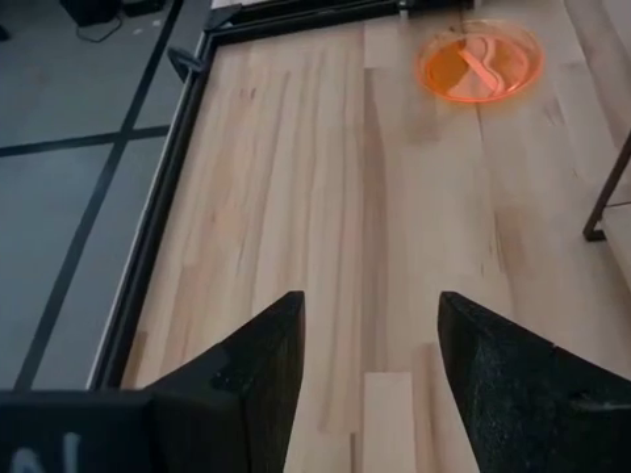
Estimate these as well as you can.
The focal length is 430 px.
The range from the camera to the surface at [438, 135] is 50.1 centimeters.
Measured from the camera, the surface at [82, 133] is 218.8 centimeters away.
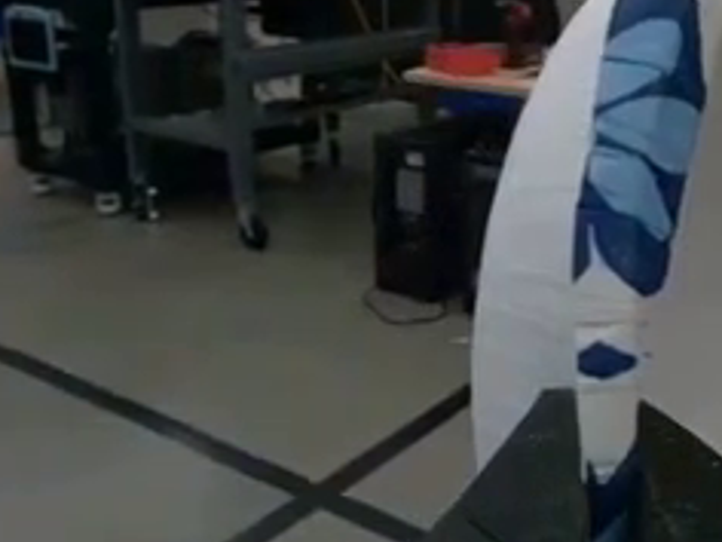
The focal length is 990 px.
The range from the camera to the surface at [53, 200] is 436.5 centimeters.
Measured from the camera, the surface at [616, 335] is 9.3 centimeters away.
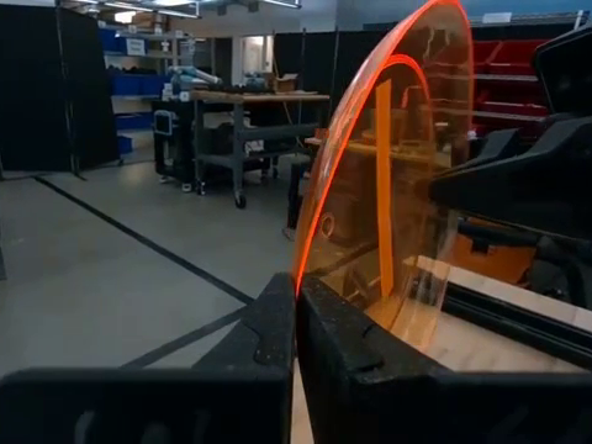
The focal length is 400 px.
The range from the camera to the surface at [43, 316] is 189.4 centimeters.
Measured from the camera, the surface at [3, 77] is 367.7 centimeters away.
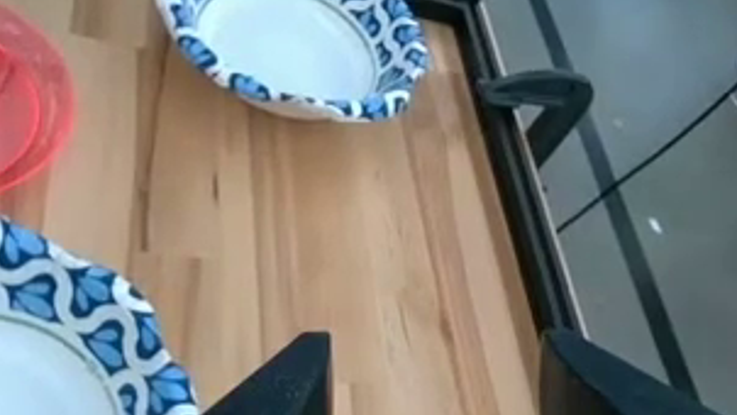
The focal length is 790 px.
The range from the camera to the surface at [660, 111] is 235.1 centimeters.
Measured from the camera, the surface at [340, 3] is 58.4 centimeters away.
